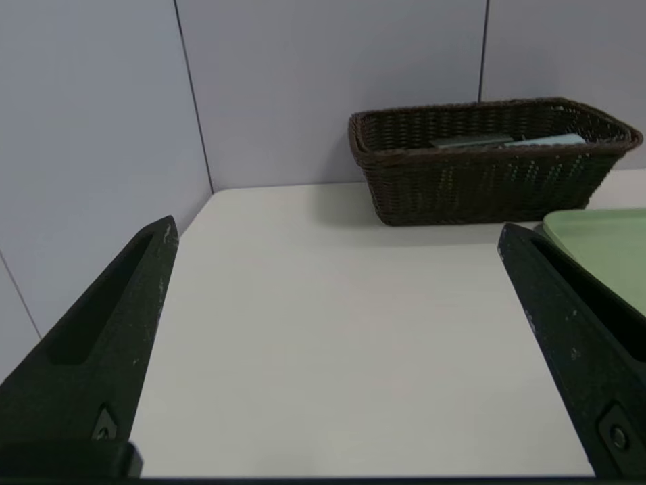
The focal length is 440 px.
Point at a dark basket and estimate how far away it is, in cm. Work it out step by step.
Pixel: (481, 180)
Edges: (361, 169), (625, 154)
Size in pixels = √((625 - 361)² + (169 - 154)²) = 264 px
Actual size ≈ 25.9 cm
Distance = focal length · actual size / size in pixels = 440 · 25.9 / 264 = 43.2 cm
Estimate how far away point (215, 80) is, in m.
0.61
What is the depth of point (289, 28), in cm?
57.4
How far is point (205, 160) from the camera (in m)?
0.67
